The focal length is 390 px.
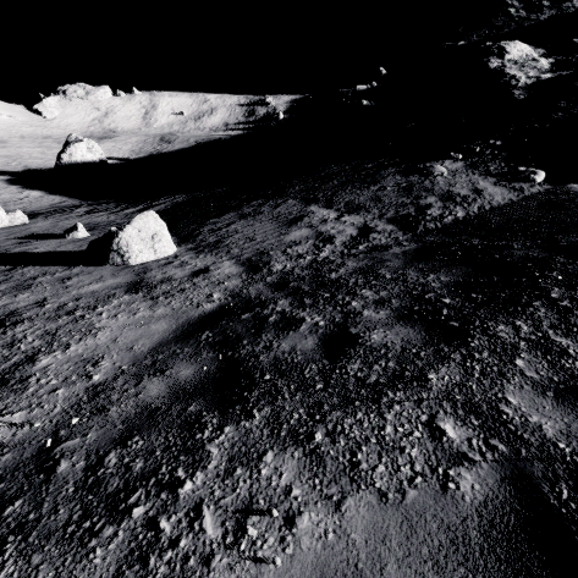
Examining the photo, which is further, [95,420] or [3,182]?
[3,182]

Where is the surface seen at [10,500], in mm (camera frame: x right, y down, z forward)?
(-1834, 1390, 2499)

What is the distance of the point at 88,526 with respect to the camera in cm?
222

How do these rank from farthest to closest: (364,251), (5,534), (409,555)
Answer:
1. (364,251)
2. (5,534)
3. (409,555)

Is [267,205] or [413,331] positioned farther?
[267,205]

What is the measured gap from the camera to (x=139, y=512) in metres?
2.26

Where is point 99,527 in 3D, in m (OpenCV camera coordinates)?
(-1.09, 1.37, 2.20)

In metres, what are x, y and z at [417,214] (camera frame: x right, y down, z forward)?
(3.19, -1.86, 9.90)

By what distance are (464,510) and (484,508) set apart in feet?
0.33

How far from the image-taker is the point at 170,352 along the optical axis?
14.3ft

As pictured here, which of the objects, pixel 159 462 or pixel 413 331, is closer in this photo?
pixel 159 462

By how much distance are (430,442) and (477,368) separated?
3.19ft

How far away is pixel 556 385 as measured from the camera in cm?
294

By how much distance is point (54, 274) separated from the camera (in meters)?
7.98

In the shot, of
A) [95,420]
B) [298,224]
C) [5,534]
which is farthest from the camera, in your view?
[298,224]

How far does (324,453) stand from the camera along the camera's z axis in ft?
8.32

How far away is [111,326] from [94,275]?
10.2 feet

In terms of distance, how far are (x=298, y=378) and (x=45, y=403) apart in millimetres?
2387

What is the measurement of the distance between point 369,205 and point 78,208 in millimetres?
17757

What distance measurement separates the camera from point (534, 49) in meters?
24.9

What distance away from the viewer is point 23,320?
5.51 meters

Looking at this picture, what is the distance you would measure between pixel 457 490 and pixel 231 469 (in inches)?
52.7

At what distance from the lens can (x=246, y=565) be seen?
193cm
